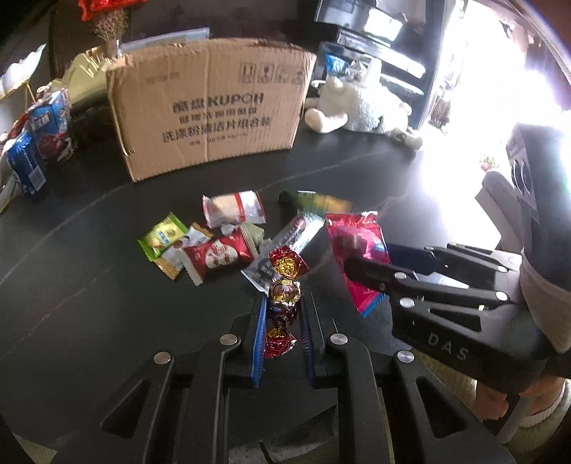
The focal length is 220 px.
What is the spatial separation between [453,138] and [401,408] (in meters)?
3.816

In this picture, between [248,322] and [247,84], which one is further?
[247,84]

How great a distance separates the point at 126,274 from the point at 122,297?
0.023 meters

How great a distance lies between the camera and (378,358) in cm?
6.8

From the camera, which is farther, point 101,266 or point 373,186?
point 373,186

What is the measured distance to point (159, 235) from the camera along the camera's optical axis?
0.179m

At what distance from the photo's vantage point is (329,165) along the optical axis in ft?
0.998

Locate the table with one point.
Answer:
(89,286)

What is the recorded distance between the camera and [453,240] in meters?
0.275

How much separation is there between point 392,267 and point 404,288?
0.94 inches

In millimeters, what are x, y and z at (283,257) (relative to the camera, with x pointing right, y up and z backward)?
(1, -9, -135)

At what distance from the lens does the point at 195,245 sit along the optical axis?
177 mm

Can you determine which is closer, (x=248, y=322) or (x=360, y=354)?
(x=360, y=354)

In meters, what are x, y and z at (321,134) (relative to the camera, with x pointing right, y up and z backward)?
(0.069, 0.195, -0.359)

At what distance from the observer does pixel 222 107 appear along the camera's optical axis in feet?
0.683

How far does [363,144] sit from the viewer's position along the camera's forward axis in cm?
37.2

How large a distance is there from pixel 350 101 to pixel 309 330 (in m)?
0.421

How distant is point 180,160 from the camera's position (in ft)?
0.782
